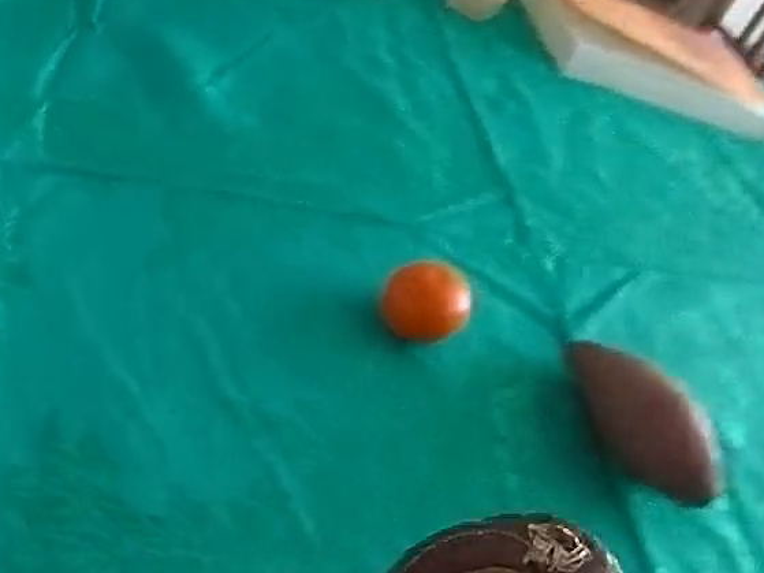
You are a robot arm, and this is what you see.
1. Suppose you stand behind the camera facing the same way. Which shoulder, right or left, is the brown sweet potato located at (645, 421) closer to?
Right
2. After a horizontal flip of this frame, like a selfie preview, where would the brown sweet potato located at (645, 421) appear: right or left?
Left
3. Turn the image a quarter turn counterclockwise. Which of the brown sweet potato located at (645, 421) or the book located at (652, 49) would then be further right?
The brown sweet potato
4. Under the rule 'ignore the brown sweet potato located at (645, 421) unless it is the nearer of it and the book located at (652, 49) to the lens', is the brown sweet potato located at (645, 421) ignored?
No
